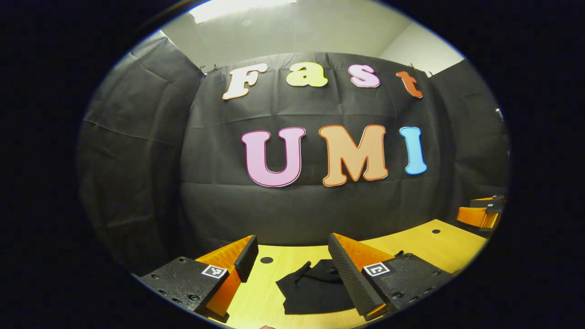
The surface at (304, 133) is how far from the camera?
about 631 millimetres
Find the depth of the surface at (332, 164).
about 604 millimetres
If I'm looking through this camera, how far away is the surface at (320, 234)?
about 596 millimetres
Is the surface at (362, 182) more distant from the camera than 400 millimetres? Yes or no?
yes
How far away from the viewer does the surface at (376, 161) sit?
about 572 millimetres
Compute the depth of the surface at (280, 183) in camera coordinates.
about 636 millimetres
Roughly how far is the surface at (280, 183) from the surface at (320, 234) in the actual scene?
about 337 millimetres
